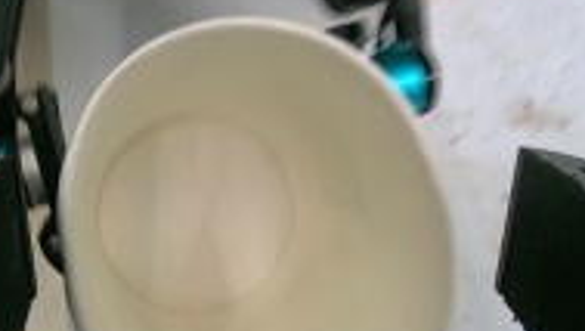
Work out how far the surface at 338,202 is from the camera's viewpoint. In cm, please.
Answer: 13.0 cm
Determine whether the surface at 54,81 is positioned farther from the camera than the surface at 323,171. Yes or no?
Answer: Yes
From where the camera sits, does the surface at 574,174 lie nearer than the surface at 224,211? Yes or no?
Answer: Yes
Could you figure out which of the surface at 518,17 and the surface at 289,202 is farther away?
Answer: The surface at 518,17
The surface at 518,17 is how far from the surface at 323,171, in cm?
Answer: 18.8 cm
